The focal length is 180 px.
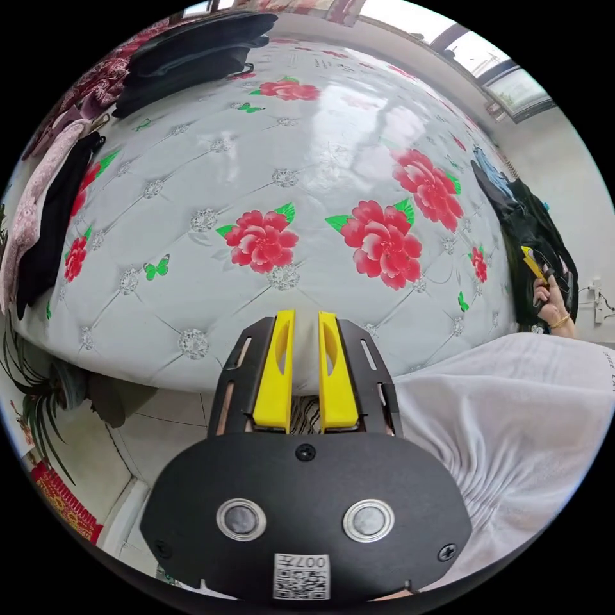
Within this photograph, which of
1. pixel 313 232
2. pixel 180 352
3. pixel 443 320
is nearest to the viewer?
pixel 180 352

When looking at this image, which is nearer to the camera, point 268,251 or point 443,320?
point 268,251

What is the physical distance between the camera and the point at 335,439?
50mm

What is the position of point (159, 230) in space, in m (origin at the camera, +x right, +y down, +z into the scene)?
(-0.194, -0.105, 0.168)

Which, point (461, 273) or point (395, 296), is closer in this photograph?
point (395, 296)

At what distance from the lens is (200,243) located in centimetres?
18.1

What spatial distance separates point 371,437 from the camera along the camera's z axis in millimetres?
49

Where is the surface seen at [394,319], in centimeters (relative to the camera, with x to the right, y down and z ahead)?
(11.4, 1.0, 22.7)

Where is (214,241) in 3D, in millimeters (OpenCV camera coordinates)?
(-113, -85, 185)

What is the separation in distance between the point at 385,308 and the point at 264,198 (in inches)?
8.38

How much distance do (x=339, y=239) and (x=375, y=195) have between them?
0.362 ft

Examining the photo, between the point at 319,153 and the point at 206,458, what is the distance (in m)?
0.35

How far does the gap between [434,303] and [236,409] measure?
11.75 inches

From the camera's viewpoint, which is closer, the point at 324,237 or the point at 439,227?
the point at 324,237

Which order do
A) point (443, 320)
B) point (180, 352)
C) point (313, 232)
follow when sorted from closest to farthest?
point (180, 352) → point (313, 232) → point (443, 320)

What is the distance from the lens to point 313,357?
201mm

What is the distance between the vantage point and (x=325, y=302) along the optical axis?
20.8cm

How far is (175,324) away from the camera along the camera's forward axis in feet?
0.55

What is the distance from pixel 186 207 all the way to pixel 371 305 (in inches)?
10.86

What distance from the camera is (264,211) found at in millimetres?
199

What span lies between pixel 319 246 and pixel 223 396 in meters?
0.19

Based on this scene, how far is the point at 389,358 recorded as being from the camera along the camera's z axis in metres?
0.22

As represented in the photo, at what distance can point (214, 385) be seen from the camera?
175 mm
